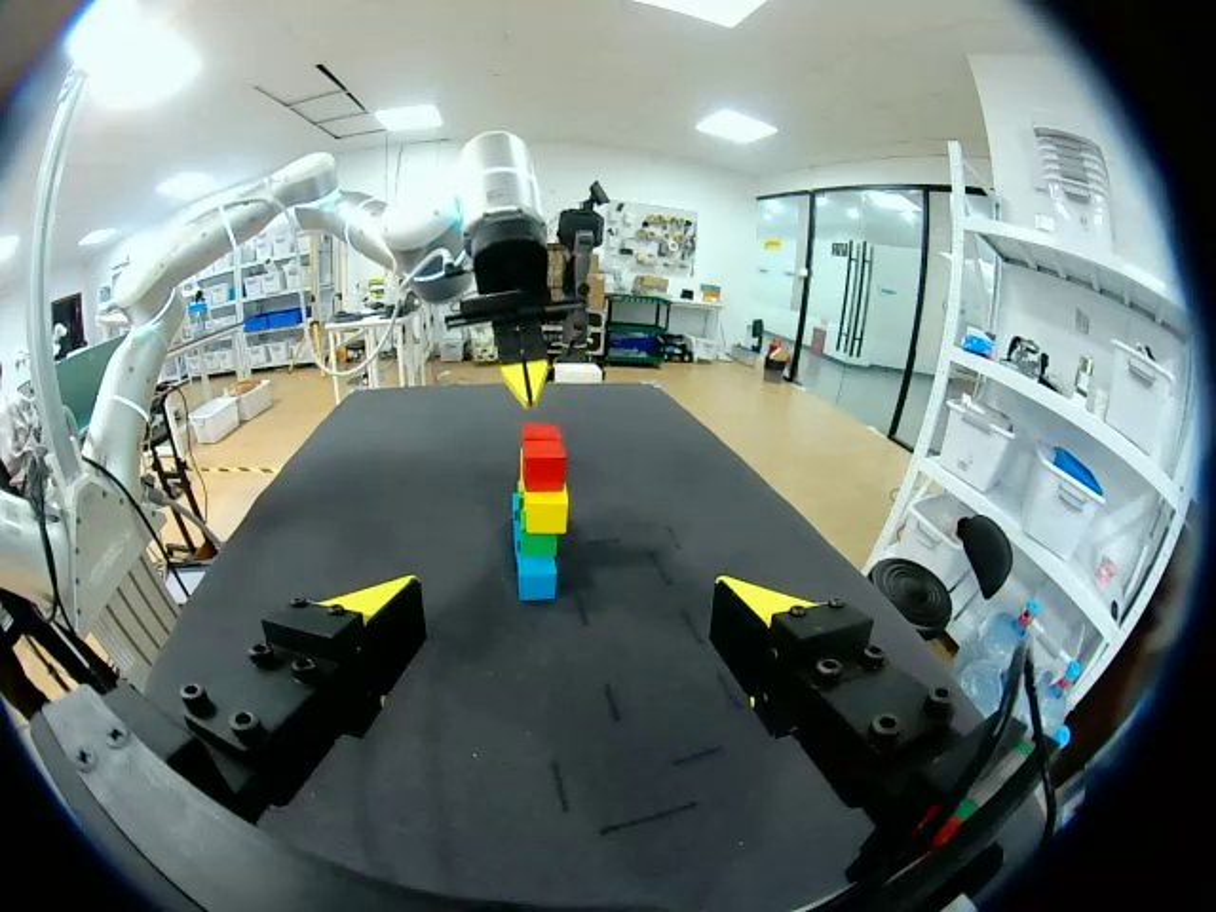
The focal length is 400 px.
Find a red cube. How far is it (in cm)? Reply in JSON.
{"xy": [542, 455], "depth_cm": 29.7}
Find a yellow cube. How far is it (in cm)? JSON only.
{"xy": [546, 508], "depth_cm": 29.4}
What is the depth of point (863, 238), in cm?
284.3
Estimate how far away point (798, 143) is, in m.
2.73
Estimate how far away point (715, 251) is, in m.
4.46
